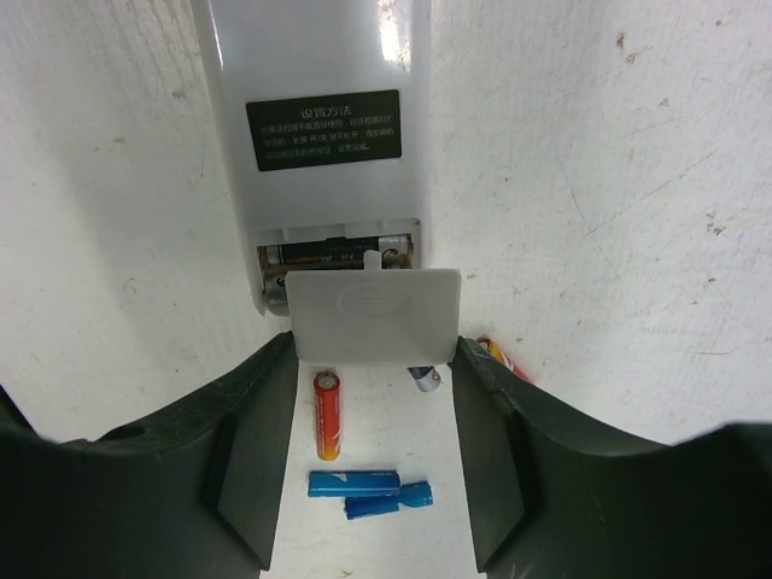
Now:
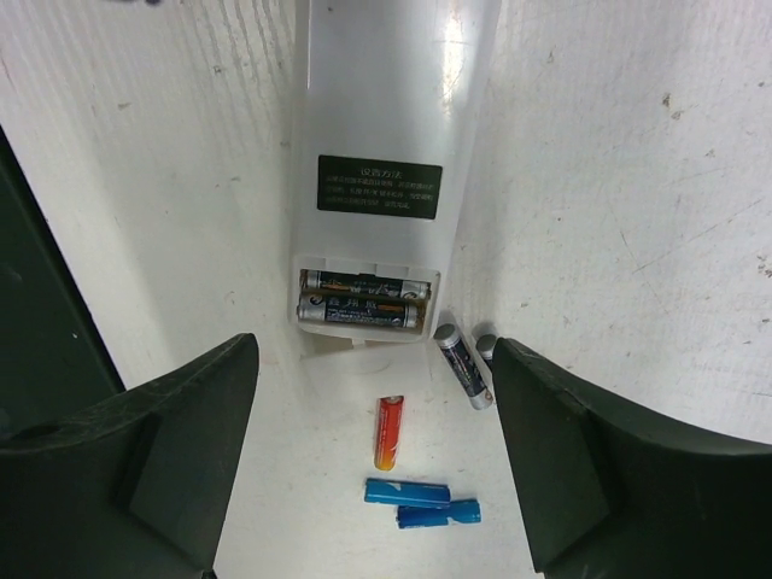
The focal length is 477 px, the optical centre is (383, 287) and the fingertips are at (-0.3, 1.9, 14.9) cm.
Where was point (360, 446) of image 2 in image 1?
[299, 440]
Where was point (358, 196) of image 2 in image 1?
[305, 145]
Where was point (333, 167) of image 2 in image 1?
[266, 115]
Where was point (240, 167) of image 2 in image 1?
[123, 124]
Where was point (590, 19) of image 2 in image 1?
out of view
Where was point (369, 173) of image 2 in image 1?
[312, 114]
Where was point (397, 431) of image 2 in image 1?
[337, 418]
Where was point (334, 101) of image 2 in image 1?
[250, 31]
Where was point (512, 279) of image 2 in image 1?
[456, 249]
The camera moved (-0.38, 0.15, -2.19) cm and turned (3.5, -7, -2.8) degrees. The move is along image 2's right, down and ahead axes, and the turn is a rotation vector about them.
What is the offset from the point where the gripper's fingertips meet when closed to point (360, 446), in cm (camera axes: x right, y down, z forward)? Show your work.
Same point in image 1: (299, 440)
Lens distortion: small
Without the rotation = (299, 440) rotated by (-3.5, 7, 2.8) degrees = (349, 467)
Parallax in y = 467 - 446 = 21 px
Pixels from centre = 467 - 287 = 180 px
Depth = (focal length * move down - pixels from centre * move ahead) / parallax = (477 * 0.15 - 180 * (-2.19)) / 21 = (71.55 - (-394.2)) / 21 = 465.75 / 21 = 22.2 cm
Right of the camera = (x - centre x) * depth / focal length = (360 - 383) * 22.2 / 477 = -1.1 cm
Down from the camera = (y - centre y) * depth / focal length = (446 - 287) * 22.2 / 477 = 7.4 cm
Offset = (right, down, depth) - fingertips = (-1.1, 7.4, 22.2) - (-0.3, 1.9, 14.9) = (-0.8, 5.5, 7.3) cm
Would closing now pinch that exact spot? no
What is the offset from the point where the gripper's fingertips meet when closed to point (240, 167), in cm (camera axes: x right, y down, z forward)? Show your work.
Same point in image 1: (123, 124)
Lens distortion: small
Without the rotation = (123, 124) rotated by (-3.5, 7, 2.8) degrees = (205, 154)
Parallax in x = 205 - 240 = -35 px
Pixels from centre = 205 - 383 = -178 px
Depth = (focal length * move right - pixels from centre * move ahead) / parallax = (477 * (-0.38) - (-178) * (-2.19)) / (-35) = (-181.26 - 389.82) / (-35) = -571.08 / (-35) = 16.3 cm
Right of the camera = (x - centre x) * depth / focal length = (240 - 383) * 16.3 / 477 = -4.9 cm
Down from the camera = (y - centre y) * depth / focal length = (167 - 287) * 16.3 / 477 = -4.1 cm
Offset = (right, down, depth) - fingertips = (-4.9, -4.1, 16.3) - (-0.3, 1.9, 14.9) = (-4.6, -6.0, 1.4) cm
Would closing now pinch that exact spot? no
